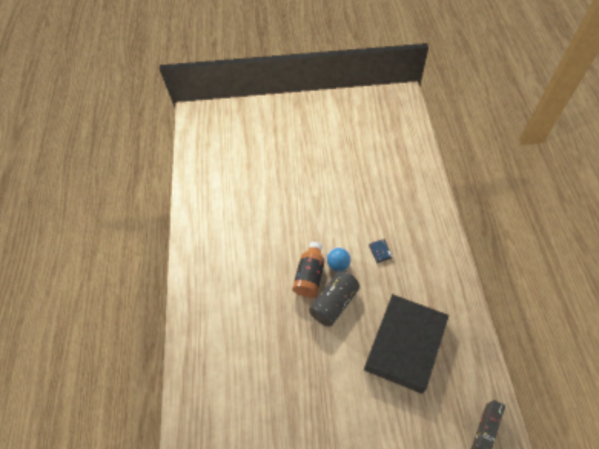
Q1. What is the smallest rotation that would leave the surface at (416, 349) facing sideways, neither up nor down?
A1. About 90°

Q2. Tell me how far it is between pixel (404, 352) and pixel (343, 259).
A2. About 25.9 cm

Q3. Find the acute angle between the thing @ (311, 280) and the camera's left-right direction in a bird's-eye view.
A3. About 77°

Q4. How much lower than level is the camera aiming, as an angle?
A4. About 57°

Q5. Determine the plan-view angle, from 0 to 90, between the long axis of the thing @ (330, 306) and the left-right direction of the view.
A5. About 53°

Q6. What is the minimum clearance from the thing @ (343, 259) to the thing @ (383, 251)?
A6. About 6.2 cm

